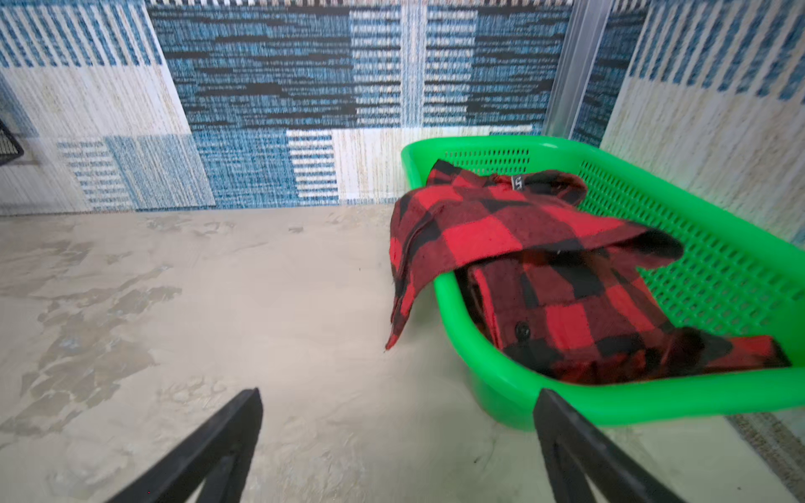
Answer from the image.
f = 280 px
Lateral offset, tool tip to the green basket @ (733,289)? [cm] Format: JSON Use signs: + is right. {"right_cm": 26.7}
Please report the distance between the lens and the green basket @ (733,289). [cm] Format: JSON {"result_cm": 22.2}
